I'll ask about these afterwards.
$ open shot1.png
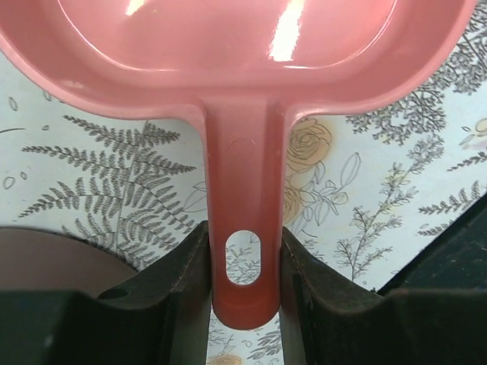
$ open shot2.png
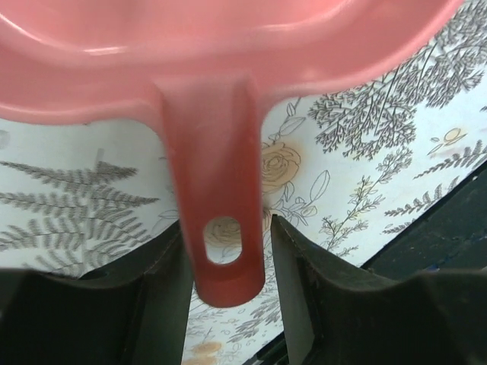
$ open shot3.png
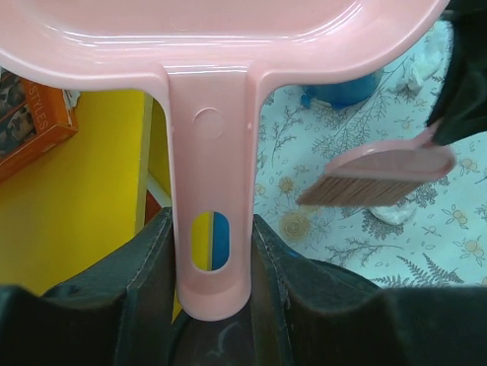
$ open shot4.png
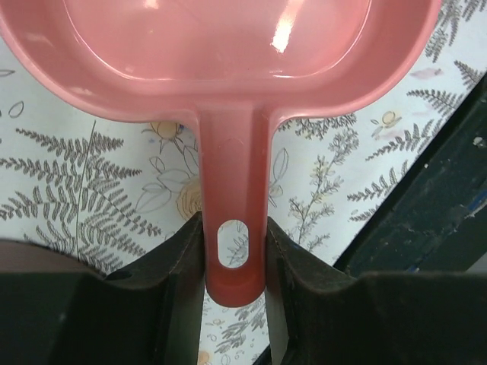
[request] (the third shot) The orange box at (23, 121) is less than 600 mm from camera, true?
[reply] yes
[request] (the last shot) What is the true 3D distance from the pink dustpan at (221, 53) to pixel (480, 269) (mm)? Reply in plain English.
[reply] They're about 303 mm apart.
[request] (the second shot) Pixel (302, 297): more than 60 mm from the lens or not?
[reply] yes
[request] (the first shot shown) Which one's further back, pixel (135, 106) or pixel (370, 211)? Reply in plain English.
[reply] Pixel (370, 211) sits farther back.
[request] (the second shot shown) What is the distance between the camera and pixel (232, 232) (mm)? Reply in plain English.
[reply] I'd say 164 mm.
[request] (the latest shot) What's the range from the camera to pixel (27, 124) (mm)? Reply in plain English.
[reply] 142 mm or so.
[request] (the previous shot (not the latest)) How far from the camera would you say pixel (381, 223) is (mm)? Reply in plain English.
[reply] Pixel (381, 223) sits about 478 mm away.
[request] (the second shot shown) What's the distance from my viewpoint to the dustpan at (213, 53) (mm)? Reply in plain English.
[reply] It's about 95 mm away.
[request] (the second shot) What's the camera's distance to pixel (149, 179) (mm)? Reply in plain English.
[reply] The camera is 129 mm from pixel (149, 179).
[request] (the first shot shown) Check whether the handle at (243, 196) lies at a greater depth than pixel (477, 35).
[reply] no
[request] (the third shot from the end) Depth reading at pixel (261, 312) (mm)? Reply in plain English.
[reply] Close to 242 mm.
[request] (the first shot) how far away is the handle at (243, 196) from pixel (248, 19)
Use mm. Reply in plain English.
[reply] About 58 mm.
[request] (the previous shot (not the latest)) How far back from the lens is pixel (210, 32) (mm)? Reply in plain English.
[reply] The depth is 123 mm.
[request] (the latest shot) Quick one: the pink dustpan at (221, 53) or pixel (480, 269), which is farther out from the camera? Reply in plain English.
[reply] Pixel (480, 269) is farther.
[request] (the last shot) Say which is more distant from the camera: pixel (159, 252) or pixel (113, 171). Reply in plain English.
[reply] Pixel (113, 171), it's more distant.
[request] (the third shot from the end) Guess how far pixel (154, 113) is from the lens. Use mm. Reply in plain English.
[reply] About 82 mm from the camera.
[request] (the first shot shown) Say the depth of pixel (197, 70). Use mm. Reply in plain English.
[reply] Roughly 118 mm.
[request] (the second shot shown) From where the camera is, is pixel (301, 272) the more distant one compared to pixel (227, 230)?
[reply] no
